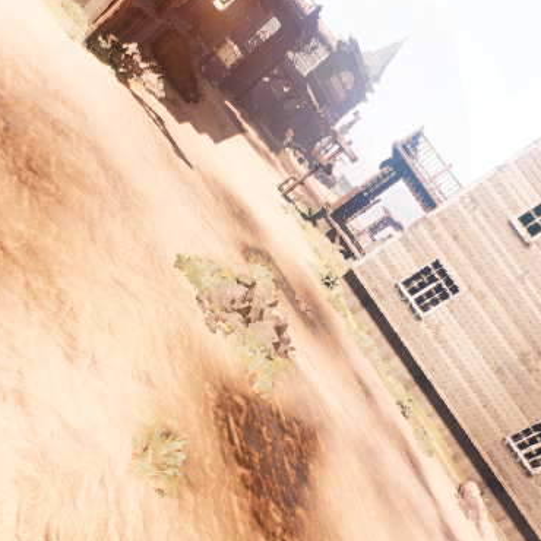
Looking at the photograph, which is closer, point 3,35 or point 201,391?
point 201,391

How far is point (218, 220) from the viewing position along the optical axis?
31.5 feet

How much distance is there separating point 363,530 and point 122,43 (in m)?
10.6

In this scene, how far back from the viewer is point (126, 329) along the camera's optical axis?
14.3ft

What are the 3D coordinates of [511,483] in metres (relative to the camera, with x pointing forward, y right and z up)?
(15.15, 7.77, -6.96)

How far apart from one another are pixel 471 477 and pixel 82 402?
15809mm

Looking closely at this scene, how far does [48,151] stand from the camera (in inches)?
212

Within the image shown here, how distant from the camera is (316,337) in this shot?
1048 cm

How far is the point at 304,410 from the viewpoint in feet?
22.7

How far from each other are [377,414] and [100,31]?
32.6ft

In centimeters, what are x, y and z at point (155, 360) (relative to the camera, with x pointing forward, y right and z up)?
(448, -113, -90)

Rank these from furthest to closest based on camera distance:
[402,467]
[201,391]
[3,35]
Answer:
[402,467]
[3,35]
[201,391]

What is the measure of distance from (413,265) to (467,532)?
7.91 metres

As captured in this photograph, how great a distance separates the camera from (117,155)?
23.3 feet

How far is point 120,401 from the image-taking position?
146 inches

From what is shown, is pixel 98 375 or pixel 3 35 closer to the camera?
pixel 98 375

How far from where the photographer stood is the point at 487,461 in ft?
49.9

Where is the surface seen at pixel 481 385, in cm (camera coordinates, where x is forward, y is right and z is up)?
(1528, 681, -378)

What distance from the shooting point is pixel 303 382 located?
767cm

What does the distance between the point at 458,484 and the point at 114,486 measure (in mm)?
12996

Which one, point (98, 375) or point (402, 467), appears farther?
point (402, 467)

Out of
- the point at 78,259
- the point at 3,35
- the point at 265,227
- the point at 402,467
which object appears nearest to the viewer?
the point at 78,259

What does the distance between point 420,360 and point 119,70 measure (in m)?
12.3
